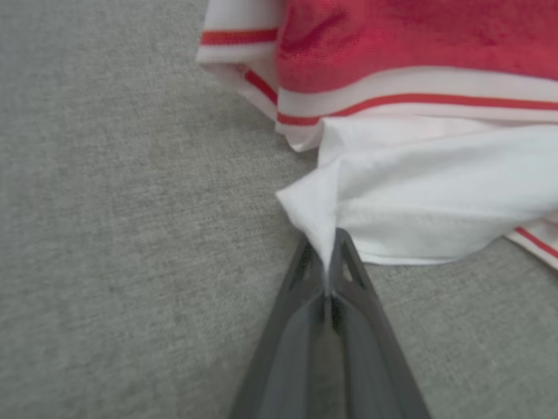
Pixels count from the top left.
am i right that the point at (143, 308) is further from camera than the point at (192, 145)
True or false?
false

am i right that the point at (50, 91) is further from camera than the point at (270, 350)
True or false?
true

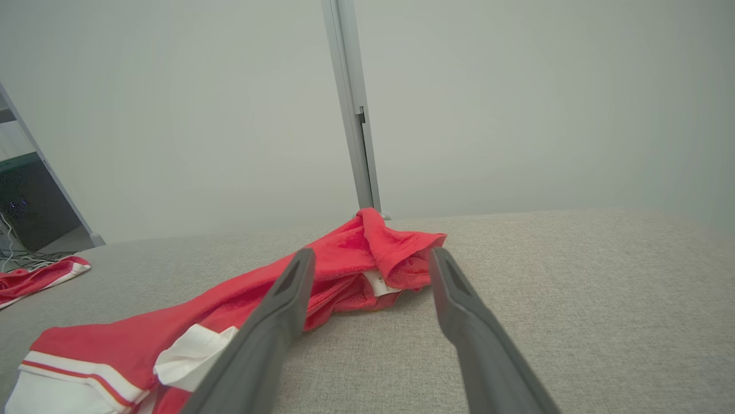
am i right that the point at (547, 65) is further from camera than the point at (112, 86)
True or false?
false

am i right that the point at (420, 225) is further from camera than the point at (103, 134)
True or false?
false

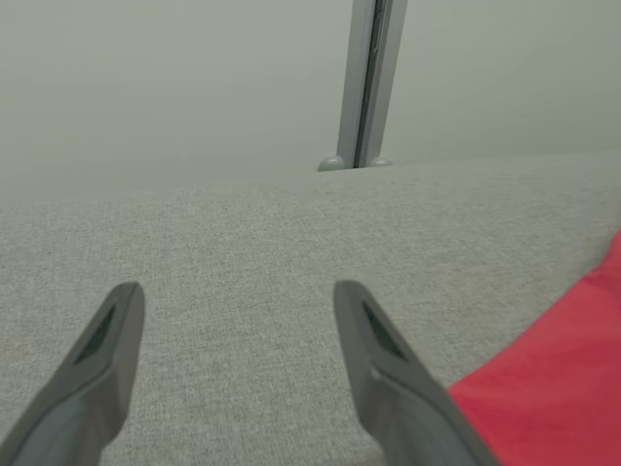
am i right that the point at (574, 123) is further from camera than the point at (35, 97)
True or false?
true

am i right that the point at (561, 465) is further from camera than the point at (136, 57)
True or false?
false

